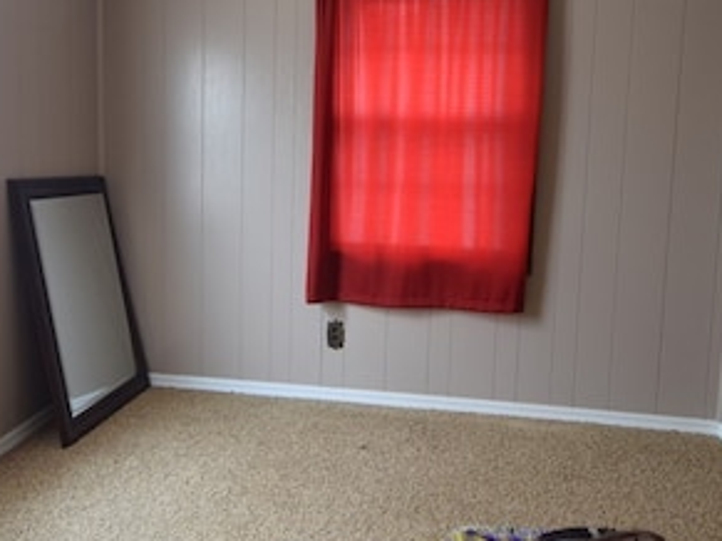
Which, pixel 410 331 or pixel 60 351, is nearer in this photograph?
pixel 60 351

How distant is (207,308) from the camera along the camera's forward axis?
3.06 m

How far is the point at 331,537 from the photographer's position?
2.02 metres

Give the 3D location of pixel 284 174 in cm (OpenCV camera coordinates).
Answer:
(-39, -48, 288)

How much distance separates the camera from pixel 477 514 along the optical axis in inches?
86.4

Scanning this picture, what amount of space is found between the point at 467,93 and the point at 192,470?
197 cm

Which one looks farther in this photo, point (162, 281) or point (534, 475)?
point (162, 281)

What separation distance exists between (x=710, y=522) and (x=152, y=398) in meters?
2.35

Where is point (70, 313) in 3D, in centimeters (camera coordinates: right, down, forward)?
(-130, 18, 257)

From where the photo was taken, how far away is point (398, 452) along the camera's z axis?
259cm

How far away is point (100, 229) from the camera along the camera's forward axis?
283cm

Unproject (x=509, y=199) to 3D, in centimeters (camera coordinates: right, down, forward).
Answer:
(66, -34, 276)

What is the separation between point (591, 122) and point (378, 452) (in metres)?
1.72

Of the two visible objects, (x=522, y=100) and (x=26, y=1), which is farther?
(x=522, y=100)

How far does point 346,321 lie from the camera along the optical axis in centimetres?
302

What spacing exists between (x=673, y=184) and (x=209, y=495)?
2.33 m

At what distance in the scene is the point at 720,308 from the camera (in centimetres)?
284

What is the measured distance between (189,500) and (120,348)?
104 centimetres

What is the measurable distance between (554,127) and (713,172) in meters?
0.70

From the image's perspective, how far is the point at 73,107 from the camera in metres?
2.64

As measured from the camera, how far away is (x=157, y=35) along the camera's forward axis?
2791 mm
